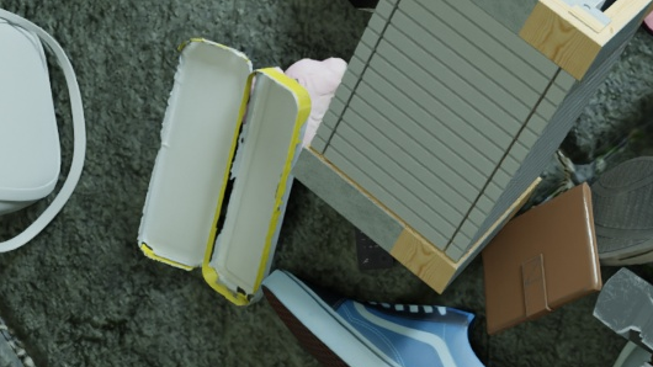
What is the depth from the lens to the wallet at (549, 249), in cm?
87.0
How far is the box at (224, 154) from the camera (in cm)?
93.2
